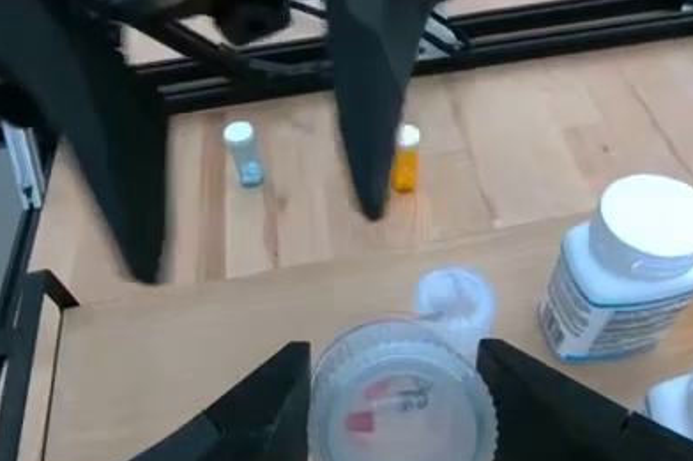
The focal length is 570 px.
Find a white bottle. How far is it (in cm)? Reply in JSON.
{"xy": [630, 271], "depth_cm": 20.5}
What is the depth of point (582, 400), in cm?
7.8
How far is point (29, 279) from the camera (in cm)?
27.8
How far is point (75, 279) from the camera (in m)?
0.497
